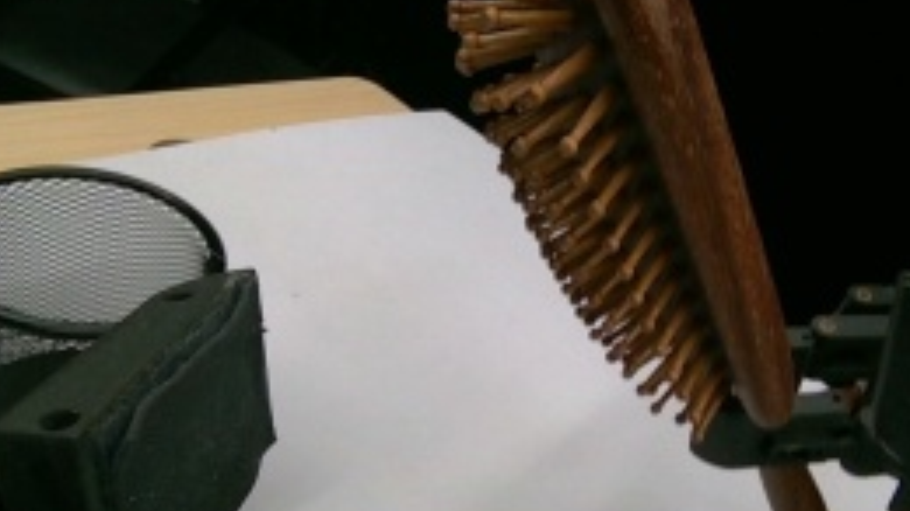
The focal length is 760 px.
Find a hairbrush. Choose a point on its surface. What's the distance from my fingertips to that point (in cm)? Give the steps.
Where the fingertips would meet: at (592, 325), depth: about 11.2 cm
Hairbrush: at (593, 99), depth: about 13.7 cm
Forward = object depth - fingertip depth = 13.7 - 11.2 = 2.5 cm
Right of the fingertips: about 0.2 cm
Down from the fingertips: about -4.0 cm
Distance = sqrt(forward^2 + right^2 + down^2) = sqrt(2.5^2 + 0.2^2 + (-4.0)^2) = 4.7 cm
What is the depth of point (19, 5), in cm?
97.8
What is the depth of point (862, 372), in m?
0.24
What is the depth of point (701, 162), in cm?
13.1
